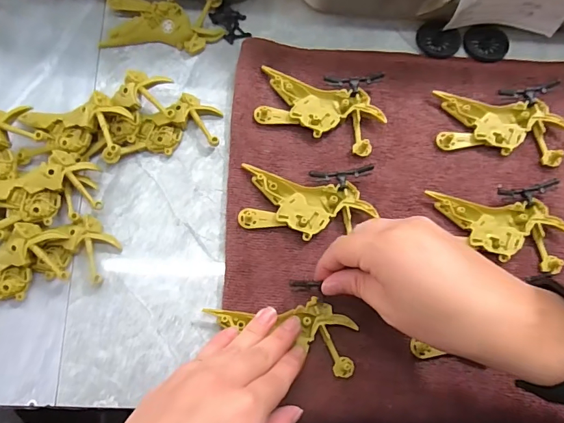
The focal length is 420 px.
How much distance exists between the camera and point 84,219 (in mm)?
311

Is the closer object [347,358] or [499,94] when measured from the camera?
[347,358]

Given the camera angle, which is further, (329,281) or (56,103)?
(56,103)

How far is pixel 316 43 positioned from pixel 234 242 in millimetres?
194

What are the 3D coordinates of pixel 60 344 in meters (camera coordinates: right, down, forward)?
(-0.164, 0.099, 0.292)

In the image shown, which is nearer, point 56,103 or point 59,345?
point 59,345

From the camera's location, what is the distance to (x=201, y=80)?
0.37 m

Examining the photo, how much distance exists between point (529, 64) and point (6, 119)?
17.06 inches

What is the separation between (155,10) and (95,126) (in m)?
0.12

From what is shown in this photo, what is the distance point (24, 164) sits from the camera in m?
0.33

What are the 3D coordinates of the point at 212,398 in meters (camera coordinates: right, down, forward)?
(-0.037, 0.100, 0.217)

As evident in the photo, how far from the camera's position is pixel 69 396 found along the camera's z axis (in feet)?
0.92

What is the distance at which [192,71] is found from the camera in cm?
37.0

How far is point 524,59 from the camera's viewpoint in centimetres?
40.3

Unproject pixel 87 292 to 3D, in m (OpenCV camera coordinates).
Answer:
(-0.148, 0.062, 0.304)

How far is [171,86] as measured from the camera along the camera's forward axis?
364mm

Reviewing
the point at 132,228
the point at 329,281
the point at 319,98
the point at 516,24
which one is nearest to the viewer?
the point at 329,281

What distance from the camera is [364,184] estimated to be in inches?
13.64

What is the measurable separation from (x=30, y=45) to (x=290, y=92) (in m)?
0.23

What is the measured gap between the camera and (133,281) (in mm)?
310

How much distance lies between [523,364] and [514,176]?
18.9 cm

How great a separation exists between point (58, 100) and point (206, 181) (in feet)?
0.48

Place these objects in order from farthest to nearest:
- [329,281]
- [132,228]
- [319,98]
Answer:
[319,98]
[132,228]
[329,281]
